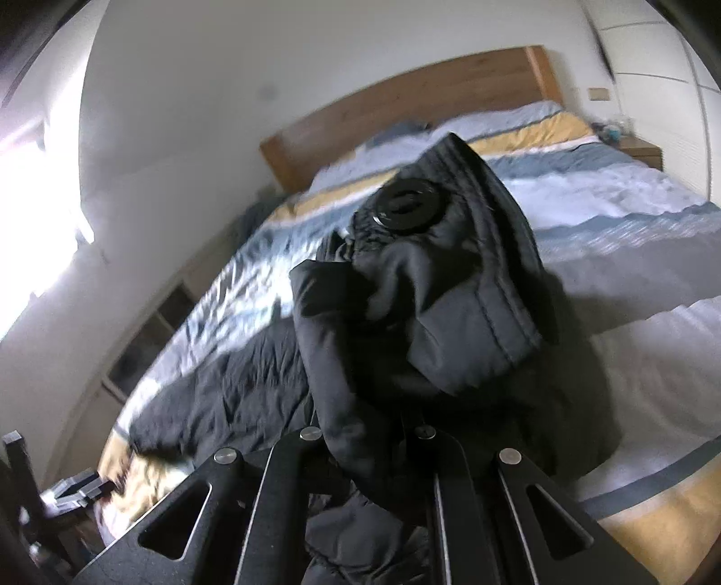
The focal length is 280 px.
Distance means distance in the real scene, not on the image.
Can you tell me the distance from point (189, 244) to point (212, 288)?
795 millimetres

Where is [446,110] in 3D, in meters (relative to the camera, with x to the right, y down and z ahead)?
(0.429, -1.043, 1.169)

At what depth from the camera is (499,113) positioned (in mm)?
960

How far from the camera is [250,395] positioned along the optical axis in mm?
381

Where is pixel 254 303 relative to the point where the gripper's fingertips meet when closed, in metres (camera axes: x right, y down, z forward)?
(-0.315, -0.044, 0.607)

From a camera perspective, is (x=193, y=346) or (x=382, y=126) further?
(x=382, y=126)

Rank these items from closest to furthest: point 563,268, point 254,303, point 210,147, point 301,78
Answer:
point 563,268 → point 254,303 → point 301,78 → point 210,147

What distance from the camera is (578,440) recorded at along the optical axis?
17.7 cm

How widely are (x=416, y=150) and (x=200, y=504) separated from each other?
1.376 m

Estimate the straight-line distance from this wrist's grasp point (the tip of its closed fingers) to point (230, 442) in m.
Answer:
0.278

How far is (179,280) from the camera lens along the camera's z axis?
1.402 meters

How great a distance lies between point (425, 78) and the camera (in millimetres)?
1079

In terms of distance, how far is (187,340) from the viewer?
2.418 feet

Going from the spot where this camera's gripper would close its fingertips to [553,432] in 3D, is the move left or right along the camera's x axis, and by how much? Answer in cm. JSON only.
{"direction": "right", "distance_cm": 17.3}

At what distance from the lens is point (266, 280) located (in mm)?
831

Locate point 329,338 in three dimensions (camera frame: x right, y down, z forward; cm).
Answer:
(-1.2, 1.1, 9.2)

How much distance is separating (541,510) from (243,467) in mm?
83

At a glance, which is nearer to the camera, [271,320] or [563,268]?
[563,268]

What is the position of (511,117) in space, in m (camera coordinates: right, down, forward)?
(0.658, -0.855, 0.915)

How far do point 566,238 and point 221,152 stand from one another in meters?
2.048

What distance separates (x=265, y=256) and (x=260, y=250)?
95 mm

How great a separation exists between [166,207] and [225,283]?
0.903 metres

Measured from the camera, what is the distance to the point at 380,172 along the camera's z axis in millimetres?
1210

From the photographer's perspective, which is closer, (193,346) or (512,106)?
(193,346)

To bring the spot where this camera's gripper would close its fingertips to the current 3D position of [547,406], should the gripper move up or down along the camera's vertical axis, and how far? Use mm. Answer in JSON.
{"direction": "down", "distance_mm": 62}

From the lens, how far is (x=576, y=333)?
25.8 centimetres

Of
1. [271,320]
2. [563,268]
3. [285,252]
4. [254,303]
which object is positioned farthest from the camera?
[285,252]
